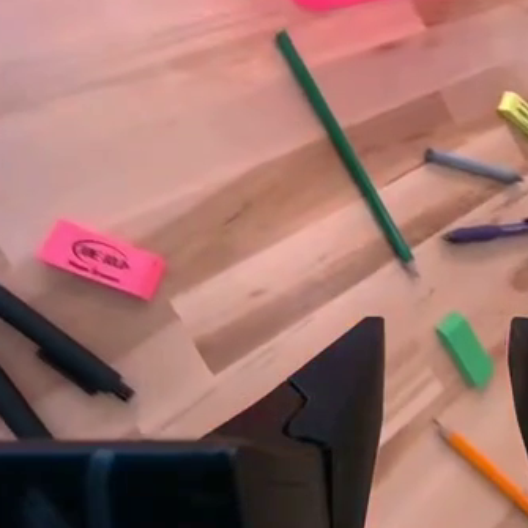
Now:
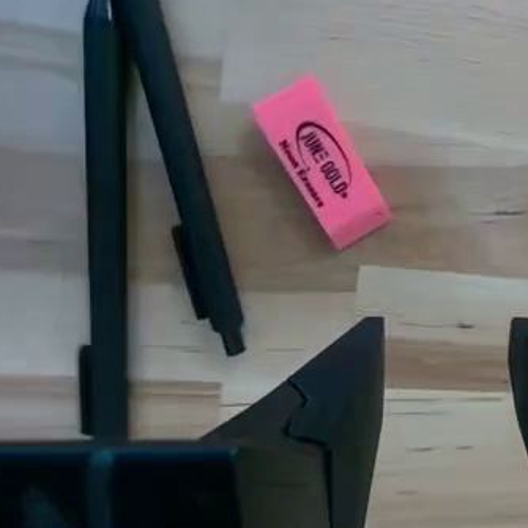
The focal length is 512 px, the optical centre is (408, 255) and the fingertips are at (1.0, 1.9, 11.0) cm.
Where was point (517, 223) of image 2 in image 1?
[242, 220]
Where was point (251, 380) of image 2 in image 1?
[153, 408]
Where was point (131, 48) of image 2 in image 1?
out of view
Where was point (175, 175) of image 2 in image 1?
[17, 323]
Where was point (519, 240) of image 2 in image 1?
[249, 228]
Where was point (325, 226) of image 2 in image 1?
[131, 291]
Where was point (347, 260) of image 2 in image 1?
[160, 302]
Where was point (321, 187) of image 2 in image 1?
[111, 271]
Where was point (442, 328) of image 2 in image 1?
[243, 303]
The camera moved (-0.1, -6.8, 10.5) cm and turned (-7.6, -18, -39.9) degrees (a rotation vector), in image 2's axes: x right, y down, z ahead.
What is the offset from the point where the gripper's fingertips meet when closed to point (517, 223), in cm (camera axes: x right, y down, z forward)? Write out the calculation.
Match in image 1: (242, 220)
Lens distortion: small
Corrected for the turn = (242, 220) rotated by (7.6, 18, 39.9) degrees = (477, 114)
Disparity in y = 114 - 223 = -109 px
Pixels from centre = 114 - 255 = -141 px
Depth = (focal length * move down - pixels from centre * move ahead) / disparity = (512 * (-6.8) - (-141) * 10.5) / (-109) = (-3481.6 - (-1480.5)) / (-109) = -2001.1 / (-109) = 18.4 cm
Right of the camera = (x - centre x) * depth / focal length = (517 - 408) * 18.4 / 512 = 3.9 cm
Down from the camera = (y - centre y) * depth / focal length = (223 - 255) * 18.4 / 512 = -1.1 cm
From the fingertips = (right, down, depth) - fingertips = (3.9, -1.1, 18.4) - (1.0, 1.9, 11.0) = (2.9, -3.0, 7.4) cm
Between the fingers? no
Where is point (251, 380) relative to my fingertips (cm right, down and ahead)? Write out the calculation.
Match in image 1: (153, 408)
Lens distortion: small
Corrected for the turn = (153, 408) rotated by (7.6, 18, 39.9) degrees = (311, 205)
Disparity in y = 205 - 380 = -175 px
Pixels from centre = 205 - 255 = -50 px
Depth = (focal length * move down - pixels from centre * move ahead) / disparity = (512 * (-6.8) - (-50) * 10.5) / (-175) = (-3481.6 - (-525)) / (-175) = -2956.6 / (-175) = 16.9 cm
Right of the camera = (x - centre x) * depth / focal length = (251 - 408) * 16.9 / 512 = -5.2 cm
Down from the camera = (y - centre y) * depth / focal length = (380 - 255) * 16.9 / 512 = 4.1 cm
From the fingertips = (right, down, depth) - fingertips = (-5.2, 4.1, 16.9) - (1.0, 1.9, 11.0) = (-6.2, 2.2, 5.9) cm
Between the fingers? no
